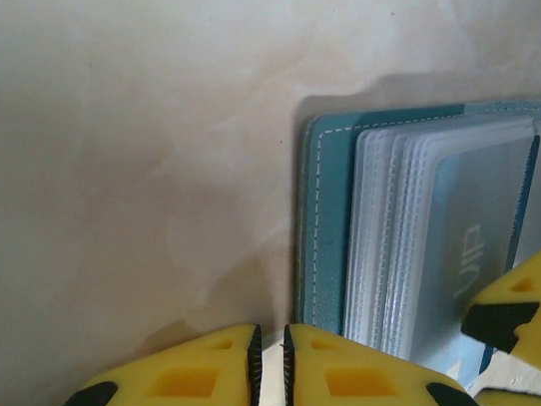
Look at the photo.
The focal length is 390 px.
Query: In this image, is point (254, 378) over 0.06 m away from the camera?
Result: Yes
Query: In this image, is point (34, 279) over 0.04 m away from the camera?
Result: Yes
Query: In this image, is point (226, 296) over 0.062 m away from the camera?
Result: Yes
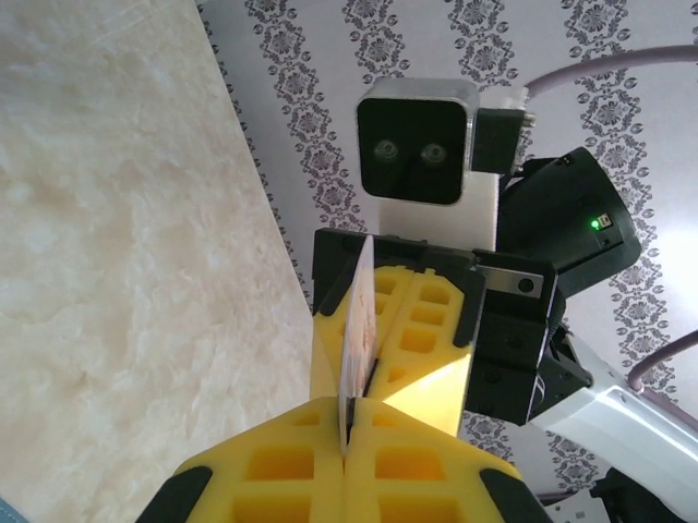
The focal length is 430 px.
Query: In this image, is point (92, 185) over 0.2 m away from the camera?
Result: Yes
Query: In this image, is point (364, 77) over 0.4 m away from the camera?
Result: Yes
Query: In this image, is point (462, 339) over 0.18 m away from the camera?
Result: No
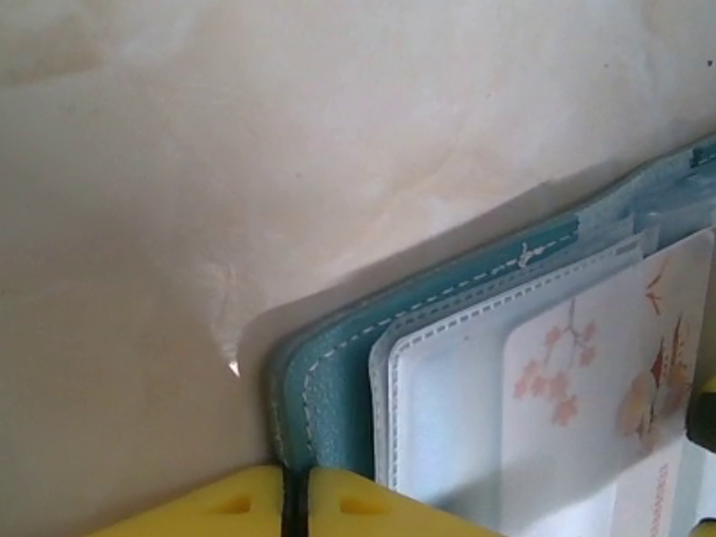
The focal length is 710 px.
Query: In this image, is point (557, 59) over 0.2 m away from the camera?
Result: No
Query: In this image, is point (68, 219) over 0.033 m away from the camera?
Result: Yes
Query: In this image, is point (136, 54) over 0.14 m away from the camera?
Result: No
